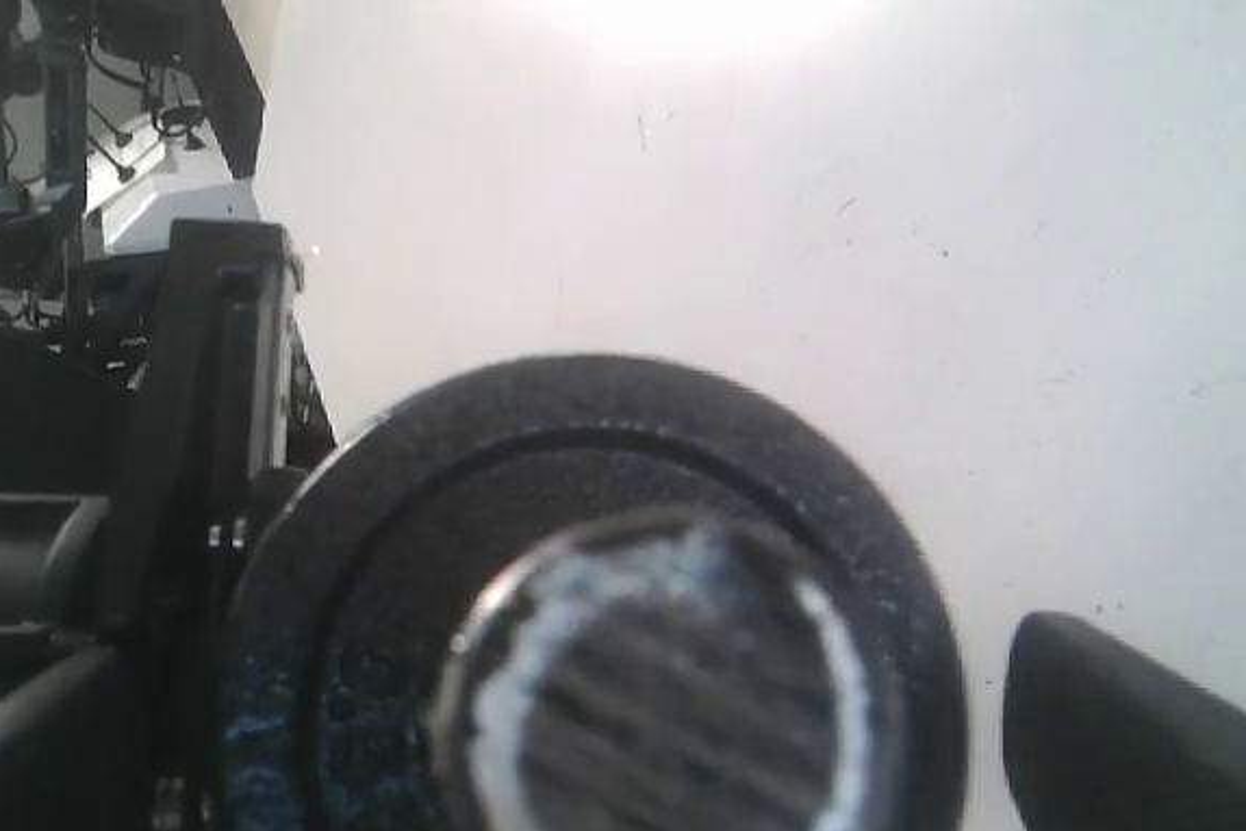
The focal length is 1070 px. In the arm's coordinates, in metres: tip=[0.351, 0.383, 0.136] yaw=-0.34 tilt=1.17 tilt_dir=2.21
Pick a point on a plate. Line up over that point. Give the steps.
Plate: pixel (335, 719)
Where the gripper would land: (1203, 746)
Gap right in the image ~ 0.014 m, ignoring height (the point only appears left of the landing spot because of the viewpoint)
Gap up in the image ~ 0.006 m
Image right, in the arm's axes = (cos(yaw), sin(yaw)) = (cos(-0.34), sin(-0.34)) = (0.943, -0.333)
Image up, in the arm's axes = (-sin(yaw), cos(yaw)) = (0.333, 0.943)
Move = gap right * image right + gap up * image up = 0.014 * (0.943, -0.333) + 0.006 * (0.333, 0.943) = (0.015, 0.001) m
Target = tip + move = (0.351, 0.383) + (0.015, 0.001) = (0.366, 0.384) m
Length of the move = sqrt(0.015**2 + 0.001**2) = 0.015 m
Lined up to begin with (within 0.02 m)? 0.015 < 0.02, so yes
